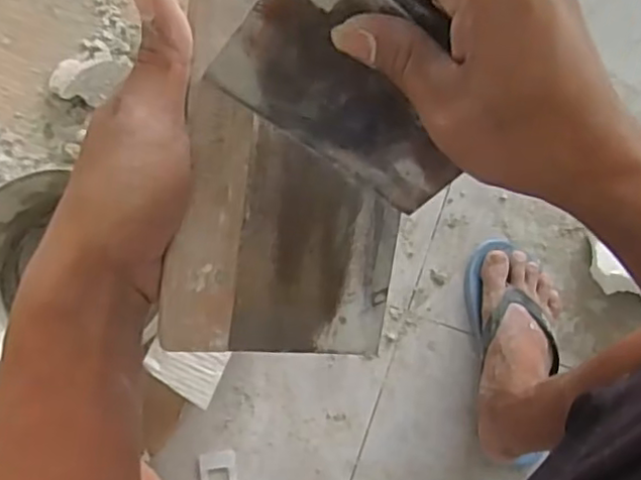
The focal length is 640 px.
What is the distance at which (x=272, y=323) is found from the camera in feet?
1.08

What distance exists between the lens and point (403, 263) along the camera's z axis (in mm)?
742

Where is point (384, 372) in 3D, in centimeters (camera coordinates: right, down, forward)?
(7.4, 15.4, 72.0)

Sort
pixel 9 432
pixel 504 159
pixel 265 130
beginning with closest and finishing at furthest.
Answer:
1. pixel 504 159
2. pixel 9 432
3. pixel 265 130

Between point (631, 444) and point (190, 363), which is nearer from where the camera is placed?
point (631, 444)

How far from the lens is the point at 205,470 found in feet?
2.31

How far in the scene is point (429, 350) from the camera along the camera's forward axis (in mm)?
726

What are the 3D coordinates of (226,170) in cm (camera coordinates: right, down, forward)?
(-4.0, -2.9, 30.7)

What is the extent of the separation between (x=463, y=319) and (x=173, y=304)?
1.588 feet

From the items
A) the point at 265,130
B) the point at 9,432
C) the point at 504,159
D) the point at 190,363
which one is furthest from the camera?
the point at 190,363

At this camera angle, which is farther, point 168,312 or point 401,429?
point 401,429

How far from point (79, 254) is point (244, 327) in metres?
0.08

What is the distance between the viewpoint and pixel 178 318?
310 millimetres

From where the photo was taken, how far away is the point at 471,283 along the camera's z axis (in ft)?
2.38

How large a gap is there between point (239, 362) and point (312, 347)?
408 millimetres

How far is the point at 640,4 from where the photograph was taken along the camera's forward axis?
786 millimetres

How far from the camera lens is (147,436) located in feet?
2.31

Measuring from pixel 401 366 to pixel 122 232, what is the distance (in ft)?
1.63

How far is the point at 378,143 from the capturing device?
1.013 feet

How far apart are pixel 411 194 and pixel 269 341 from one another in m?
0.10

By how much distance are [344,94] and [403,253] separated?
46.7cm

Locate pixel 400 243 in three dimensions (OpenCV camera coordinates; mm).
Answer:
(95, 6, 745)

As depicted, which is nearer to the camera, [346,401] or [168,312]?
[168,312]
